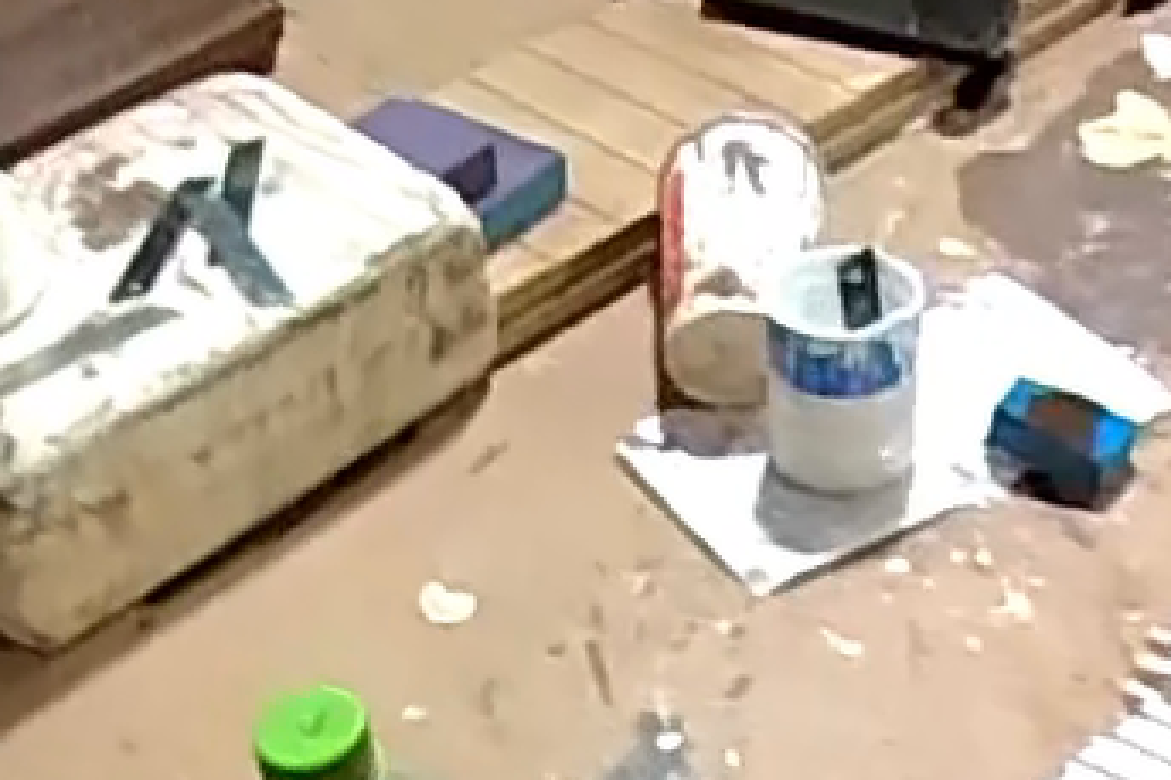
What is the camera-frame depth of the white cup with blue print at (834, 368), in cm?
90.4
